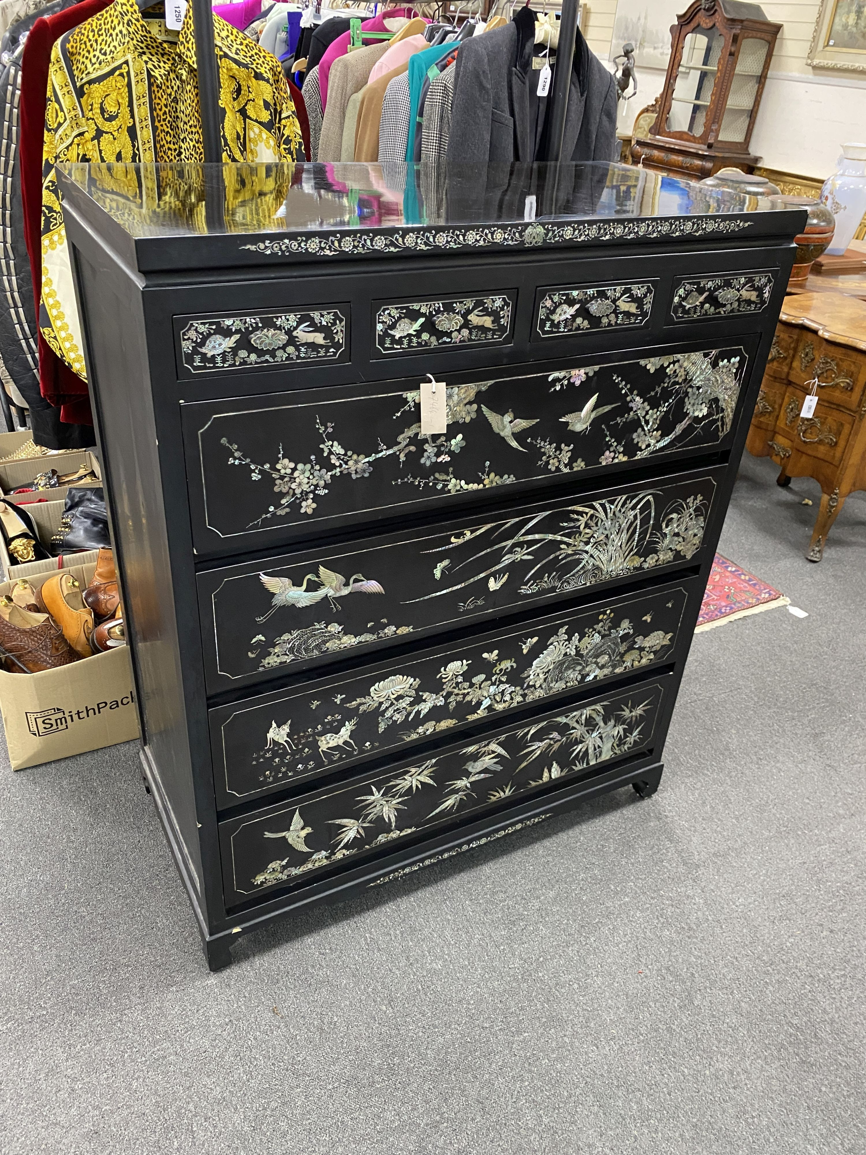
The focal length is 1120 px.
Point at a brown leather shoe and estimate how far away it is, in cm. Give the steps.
Location: (68, 611)
Endpoints: (52, 574), (89, 656)
Span in pixels = sqrt((89 - 52)^2 + (656 - 574)^2) = 90 px
Real span: about 18.4 cm
Distance from the camera = focal length * real span / span in pixels = 1120 * 18.4 / 90 = 229.0 cm
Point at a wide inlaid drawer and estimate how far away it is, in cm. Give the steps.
Location: (451, 468)
Endpoints: (192, 486), (737, 394)
Span in pixels = sqrt((737 - 192)^2 + (486 - 394)^2) = 553 px
Real span: about 79.5 cm
Distance from the camera = focal length * real span / span in pixels = 1120 * 79.5 / 553 = 161.0 cm
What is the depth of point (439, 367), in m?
1.547
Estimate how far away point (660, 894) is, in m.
2.141
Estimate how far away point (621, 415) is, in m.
1.774
